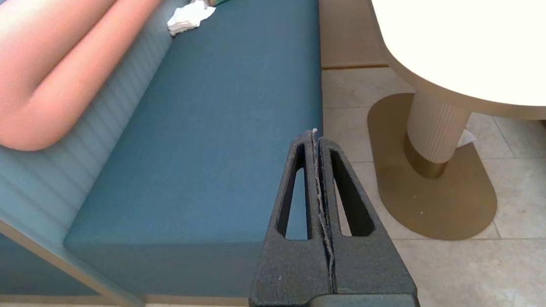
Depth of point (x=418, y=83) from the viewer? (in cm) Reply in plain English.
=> Roughly 37.4 centimetres.
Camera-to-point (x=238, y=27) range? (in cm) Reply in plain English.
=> Roughly 110.1 centimetres.
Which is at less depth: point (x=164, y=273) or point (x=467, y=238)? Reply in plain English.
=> point (x=164, y=273)
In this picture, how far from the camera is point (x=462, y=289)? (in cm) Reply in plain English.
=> 91.1 centimetres.
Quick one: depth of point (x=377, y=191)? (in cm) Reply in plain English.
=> I'd say 116.3 centimetres.
